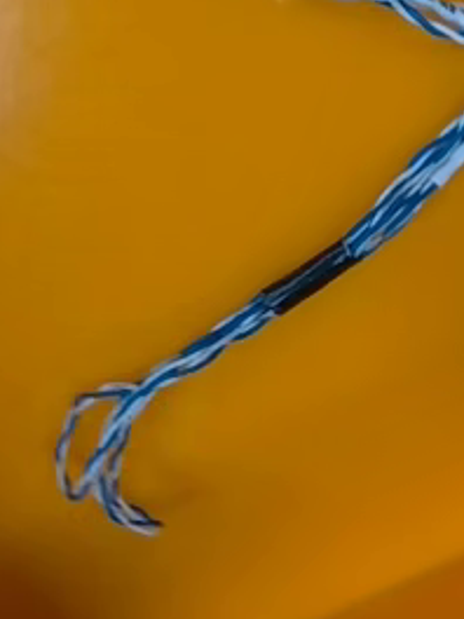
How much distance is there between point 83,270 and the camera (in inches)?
7.30

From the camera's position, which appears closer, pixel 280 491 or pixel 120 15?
pixel 120 15

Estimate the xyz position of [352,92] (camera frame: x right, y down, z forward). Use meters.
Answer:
(0.022, -0.039, 0.163)

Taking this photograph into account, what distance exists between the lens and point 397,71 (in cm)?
16.0

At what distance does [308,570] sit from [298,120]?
0.336 feet

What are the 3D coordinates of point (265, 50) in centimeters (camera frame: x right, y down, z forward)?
(0.6, -4.6, 16.2)

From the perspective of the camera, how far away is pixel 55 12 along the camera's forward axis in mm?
163

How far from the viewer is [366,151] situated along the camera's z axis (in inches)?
6.59

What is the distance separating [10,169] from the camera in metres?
0.18

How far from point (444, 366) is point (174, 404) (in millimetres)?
56

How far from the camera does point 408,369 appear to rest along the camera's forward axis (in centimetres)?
18.6

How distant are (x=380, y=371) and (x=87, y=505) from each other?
0.07m

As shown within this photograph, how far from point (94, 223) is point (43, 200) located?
0.42 inches

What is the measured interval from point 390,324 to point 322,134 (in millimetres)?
41

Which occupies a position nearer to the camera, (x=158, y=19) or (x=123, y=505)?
(x=158, y=19)

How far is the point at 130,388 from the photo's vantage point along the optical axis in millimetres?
194

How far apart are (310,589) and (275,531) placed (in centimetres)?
1.7

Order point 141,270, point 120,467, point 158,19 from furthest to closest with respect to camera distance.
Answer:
point 120,467 → point 141,270 → point 158,19

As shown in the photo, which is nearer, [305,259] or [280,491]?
[305,259]

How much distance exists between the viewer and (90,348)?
0.19 m

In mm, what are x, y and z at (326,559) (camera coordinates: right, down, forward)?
(21, 55, 209)

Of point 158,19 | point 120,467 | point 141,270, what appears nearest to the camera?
point 158,19

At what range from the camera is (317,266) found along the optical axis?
17.5 cm
